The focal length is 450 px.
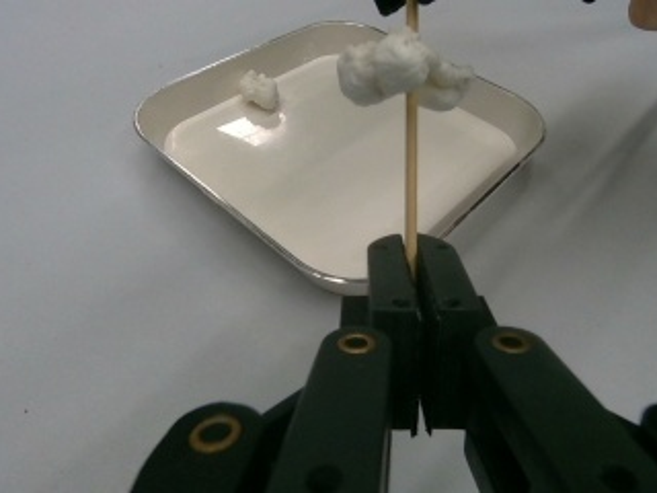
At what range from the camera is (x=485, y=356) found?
6.5 cm

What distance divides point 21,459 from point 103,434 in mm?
21

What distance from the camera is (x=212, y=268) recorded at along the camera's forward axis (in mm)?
172

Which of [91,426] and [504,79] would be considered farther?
[504,79]

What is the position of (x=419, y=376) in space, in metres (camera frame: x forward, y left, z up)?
(0.080, -0.017, -0.024)

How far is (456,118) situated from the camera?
0.765ft

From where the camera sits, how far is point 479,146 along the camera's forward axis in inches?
8.61

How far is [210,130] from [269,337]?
11.7 cm

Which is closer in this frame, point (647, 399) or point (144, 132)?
point (647, 399)

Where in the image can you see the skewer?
[411, 171]

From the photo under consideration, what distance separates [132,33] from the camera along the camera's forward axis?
286mm

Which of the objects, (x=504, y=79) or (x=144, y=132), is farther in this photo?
(x=504, y=79)

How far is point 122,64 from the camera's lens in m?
0.263

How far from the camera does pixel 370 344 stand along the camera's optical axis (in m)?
0.070

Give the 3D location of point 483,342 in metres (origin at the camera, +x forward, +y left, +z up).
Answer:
(0.068, -0.024, -0.015)

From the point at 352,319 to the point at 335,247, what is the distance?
0.091 meters

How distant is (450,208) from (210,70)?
13.7cm

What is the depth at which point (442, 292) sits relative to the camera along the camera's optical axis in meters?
0.081
